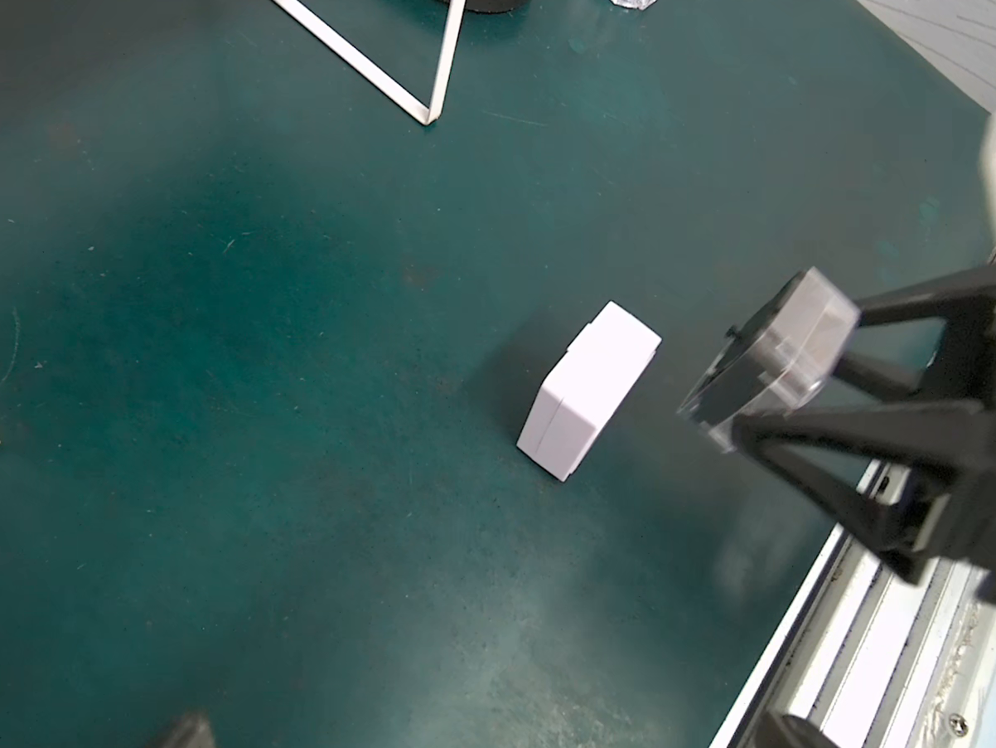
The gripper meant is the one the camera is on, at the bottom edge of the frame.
how much to nudge the hand left or right for the white square clock
Use meters. No need to be exact. Format: JSON Use signs: + is right. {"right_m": 0.04}
How much more forward travel do the fingers need to be level with the white square clock in meters? No need to be exact. Format: JSON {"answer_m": 0.15}
